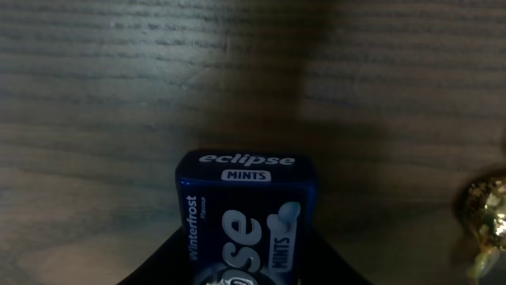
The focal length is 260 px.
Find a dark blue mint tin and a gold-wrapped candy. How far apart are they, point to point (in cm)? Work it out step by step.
Dark blue mint tin: pixel (247, 191), depth ≈ 6.3 cm
Gold-wrapped candy: pixel (484, 206), depth ≈ 8.4 cm
Gap across the image ≈ 7.8 cm
Depth gap = 8.4 - 6.3 = 2.1 cm
Straight-line distance = √(gap across the image² + depth gap²) = √(7.8² + 2.1²) = 8.1 cm
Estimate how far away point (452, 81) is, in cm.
7.8
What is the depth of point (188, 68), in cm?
7.9
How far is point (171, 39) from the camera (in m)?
0.076
